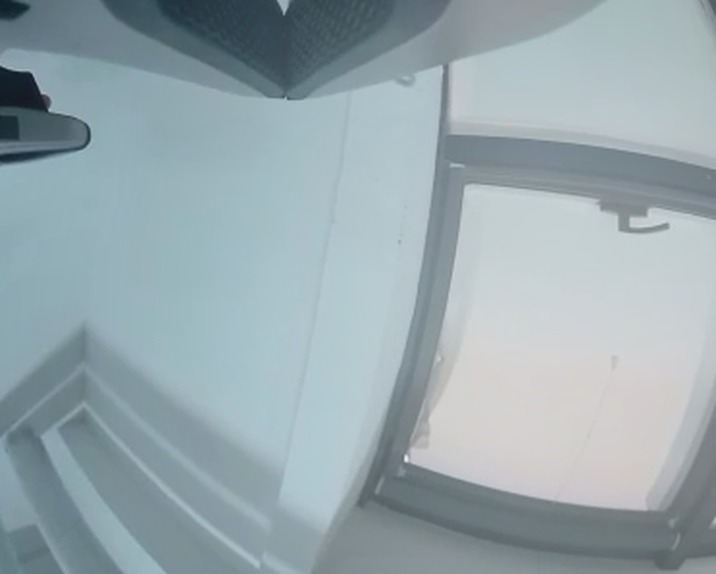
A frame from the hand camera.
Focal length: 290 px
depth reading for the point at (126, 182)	66.3 centimetres.
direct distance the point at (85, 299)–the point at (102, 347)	20.3 centimetres.
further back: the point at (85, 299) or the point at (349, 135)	The point at (85, 299).
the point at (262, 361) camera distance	53.2 centimetres.
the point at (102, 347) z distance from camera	74.9 centimetres.
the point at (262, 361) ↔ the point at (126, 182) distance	70.3 centimetres.
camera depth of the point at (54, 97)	46.4 centimetres.
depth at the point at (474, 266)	69.6 centimetres.
